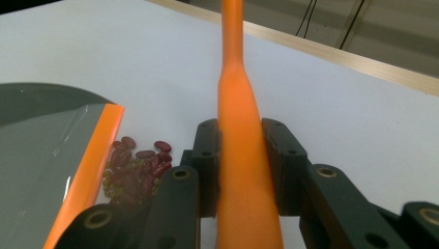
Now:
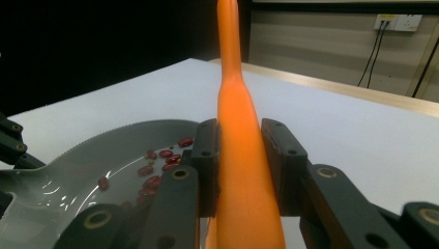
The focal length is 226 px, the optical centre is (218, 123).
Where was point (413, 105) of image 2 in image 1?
[327, 53]
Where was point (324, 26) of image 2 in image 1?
out of view
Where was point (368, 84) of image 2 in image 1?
[305, 33]
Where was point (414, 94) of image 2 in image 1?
[342, 45]
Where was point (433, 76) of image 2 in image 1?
[359, 27]
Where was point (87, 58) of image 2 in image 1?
out of view
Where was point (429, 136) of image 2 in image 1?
[329, 83]
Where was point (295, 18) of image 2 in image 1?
out of view
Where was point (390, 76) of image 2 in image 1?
[325, 25]
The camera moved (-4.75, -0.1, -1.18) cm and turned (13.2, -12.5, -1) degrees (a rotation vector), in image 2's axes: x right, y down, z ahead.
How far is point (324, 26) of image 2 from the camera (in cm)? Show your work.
Same point in image 1: out of view, so can't triangulate
Depth by eye ≈ 127.0 cm
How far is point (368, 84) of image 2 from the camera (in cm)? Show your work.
Same point in image 1: (305, 33)
Lens distortion: small
Without the rotation = (305, 33) rotated by (-13.2, 12.5, 1) degrees = (361, 85)
Parallax in x = 361 - 368 = -7 px, too small to triangulate
Depth by eye ≈ 126.7 cm
